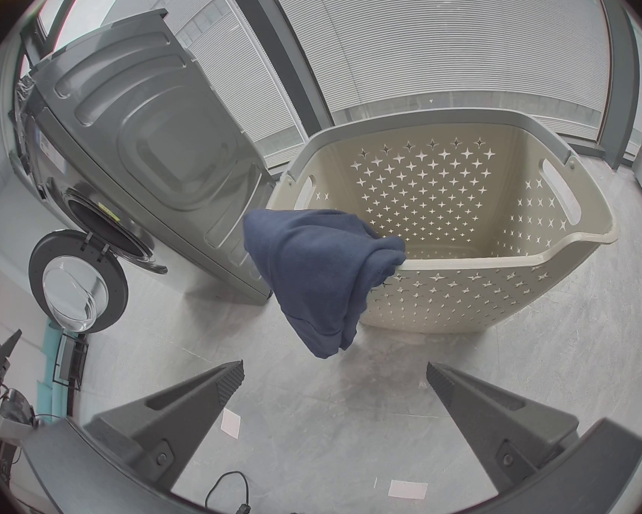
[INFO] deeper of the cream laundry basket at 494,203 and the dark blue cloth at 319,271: the cream laundry basket
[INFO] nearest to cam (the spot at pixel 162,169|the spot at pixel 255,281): the spot at pixel 162,169
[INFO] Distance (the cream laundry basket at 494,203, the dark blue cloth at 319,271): 0.389 metres
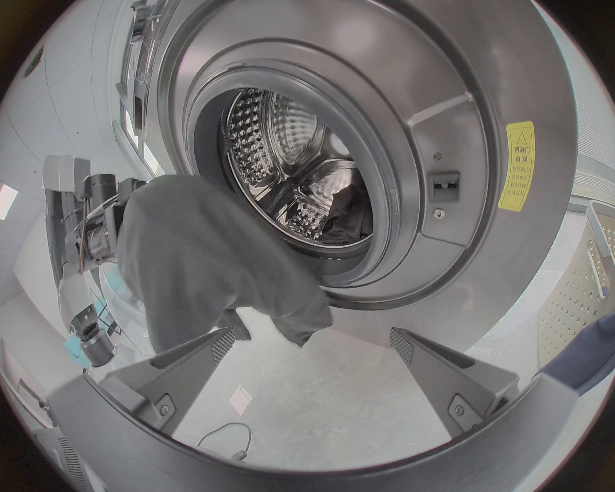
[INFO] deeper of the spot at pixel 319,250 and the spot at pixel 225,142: the spot at pixel 319,250
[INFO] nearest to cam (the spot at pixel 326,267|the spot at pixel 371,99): the spot at pixel 371,99
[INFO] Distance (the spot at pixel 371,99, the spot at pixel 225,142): 0.252 metres
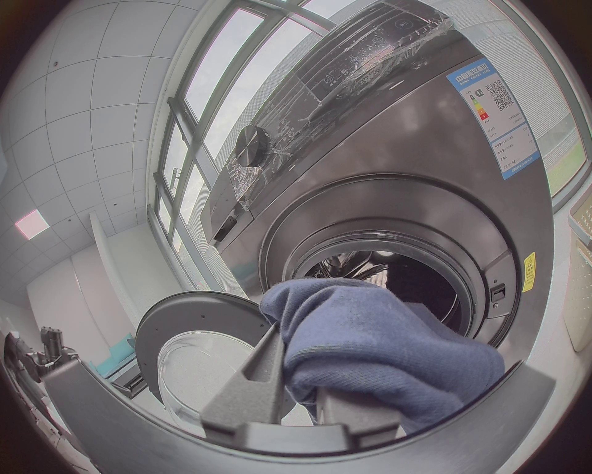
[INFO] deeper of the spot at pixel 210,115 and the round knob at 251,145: the spot at pixel 210,115
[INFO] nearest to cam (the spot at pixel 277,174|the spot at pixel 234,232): the spot at pixel 277,174
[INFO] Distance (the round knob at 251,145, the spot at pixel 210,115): 1.684 metres
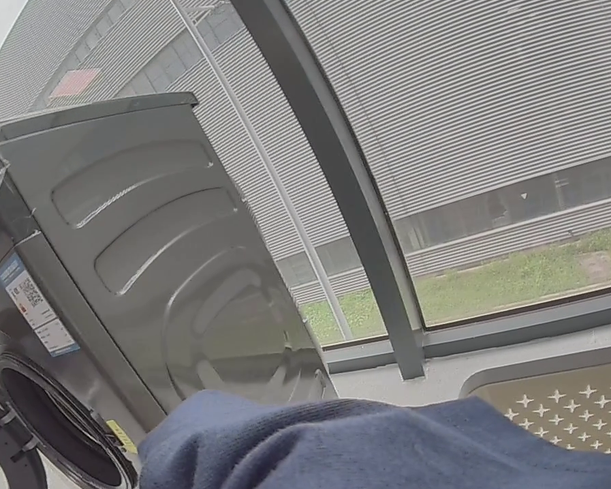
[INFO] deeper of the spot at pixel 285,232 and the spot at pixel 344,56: the spot at pixel 285,232
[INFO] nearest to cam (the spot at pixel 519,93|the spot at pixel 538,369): the spot at pixel 538,369
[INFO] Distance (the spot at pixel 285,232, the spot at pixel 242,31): 0.550 metres
